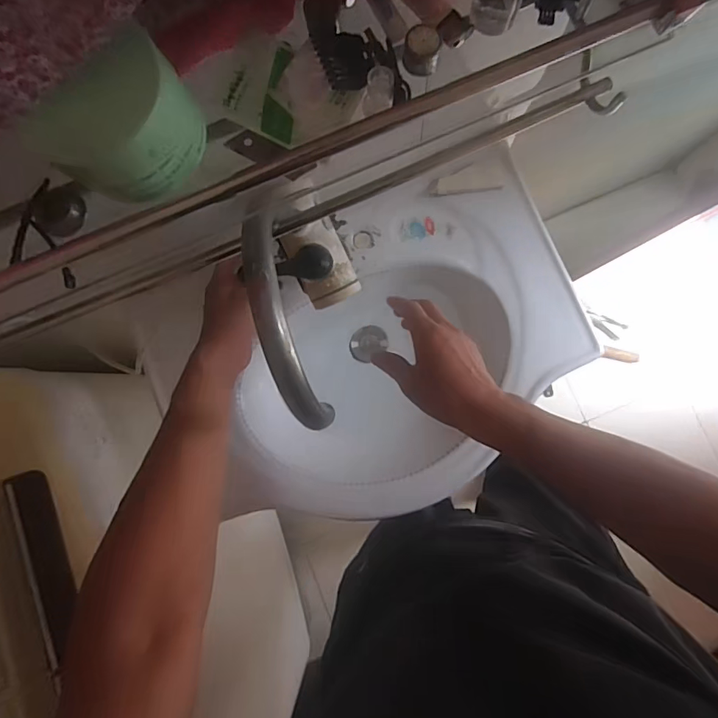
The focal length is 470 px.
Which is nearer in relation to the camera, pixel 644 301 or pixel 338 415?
pixel 338 415

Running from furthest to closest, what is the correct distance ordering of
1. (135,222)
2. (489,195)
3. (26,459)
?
1. (489,195)
2. (26,459)
3. (135,222)

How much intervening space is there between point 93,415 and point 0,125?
527mm

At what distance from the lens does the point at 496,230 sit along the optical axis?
2.155ft

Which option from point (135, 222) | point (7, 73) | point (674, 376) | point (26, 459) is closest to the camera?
point (7, 73)

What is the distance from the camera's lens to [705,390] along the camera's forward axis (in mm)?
1331

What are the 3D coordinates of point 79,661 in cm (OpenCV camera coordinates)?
(-17.5, 18.8, 32.5)

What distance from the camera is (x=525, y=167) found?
1.233 meters

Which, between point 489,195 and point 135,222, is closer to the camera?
point 135,222

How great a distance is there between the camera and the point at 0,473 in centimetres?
58.9

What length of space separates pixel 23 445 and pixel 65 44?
1.709 feet

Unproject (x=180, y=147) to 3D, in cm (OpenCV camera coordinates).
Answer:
(-10.3, -12.4, 26.8)

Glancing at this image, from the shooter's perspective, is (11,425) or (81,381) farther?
(81,381)

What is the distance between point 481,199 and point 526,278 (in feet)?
0.428

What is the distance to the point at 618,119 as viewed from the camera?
112.7cm

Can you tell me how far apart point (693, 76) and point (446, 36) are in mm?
1091

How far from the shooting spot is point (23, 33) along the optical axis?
199 millimetres

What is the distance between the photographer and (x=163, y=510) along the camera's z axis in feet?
1.287

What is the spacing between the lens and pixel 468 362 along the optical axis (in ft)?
1.409

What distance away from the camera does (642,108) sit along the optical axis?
3.578ft

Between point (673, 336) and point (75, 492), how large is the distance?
1561 mm

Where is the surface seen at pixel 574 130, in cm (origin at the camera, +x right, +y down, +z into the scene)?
(57.1, -60.7, 116.9)

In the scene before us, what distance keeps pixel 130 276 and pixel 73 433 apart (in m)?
0.291
